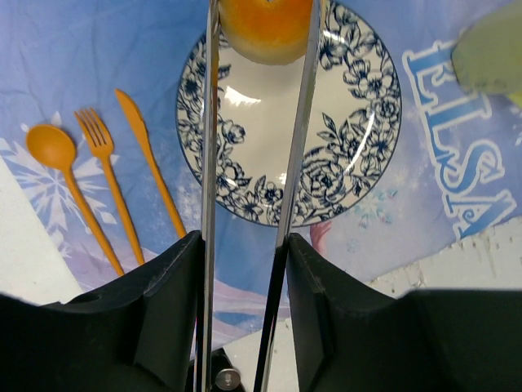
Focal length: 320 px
Q1. Can you tell how far the plate at column 359, row 107 is from the camera?
Options: 32.0 cm | 53.4 cm
A1. 32.0 cm

Q2. Can you tell how far the point at column 388, row 78 is from the camera?
Options: 62.3 cm | 14.9 cm | 127.3 cm | 30.5 cm
A2. 30.5 cm

Q3. Can you tell how far the point at column 32, row 215 is from the camera?
Options: 31.8 cm | 52.4 cm
A3. 31.8 cm

Q4. Can you tell how far the point at column 25, row 268 is from the camera?
Options: 18.5 cm | 33.0 cm | 10.4 cm
A4. 33.0 cm

Q5. Can you tell how far the point at column 307, row 332 is from the camera?
Options: 5.0 cm | 8.6 cm
A5. 8.6 cm

Q6. Can you tell how far the point at column 198, row 19 is from the camera?
Options: 15.5 cm | 8.2 cm | 29.3 cm | 4.3 cm
A6. 29.3 cm

Q7. What's the z-distance of the point at column 406, row 21 from the camera?
Options: 31.1 cm | 4.7 cm | 16.5 cm | 8.8 cm
A7. 31.1 cm

Q8. What distance is there between the plate at column 359, row 107 and the point at column 388, row 78?
Options: 5.9 cm | 2.4 cm | 3.7 cm
A8. 3.7 cm

